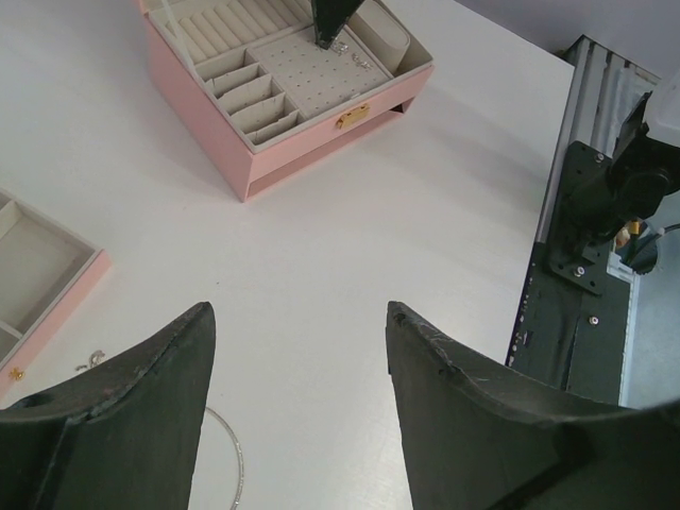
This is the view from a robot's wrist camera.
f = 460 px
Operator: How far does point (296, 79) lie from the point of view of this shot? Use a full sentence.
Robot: The range from the camera to point (296, 79) is 418 millimeters.
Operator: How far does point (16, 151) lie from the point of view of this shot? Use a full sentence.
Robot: The range from the camera to point (16, 151) is 390 millimeters.
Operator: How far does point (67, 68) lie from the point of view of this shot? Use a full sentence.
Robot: The range from the camera to point (67, 68) is 435 millimeters.
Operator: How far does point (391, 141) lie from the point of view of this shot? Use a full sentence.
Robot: The range from the camera to point (391, 141) is 520 millimeters.
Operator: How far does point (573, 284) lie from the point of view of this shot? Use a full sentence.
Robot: The range from the camera to point (573, 284) is 511 millimeters.
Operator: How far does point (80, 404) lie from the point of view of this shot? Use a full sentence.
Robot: The range from the camera to point (80, 404) is 66 millimeters.
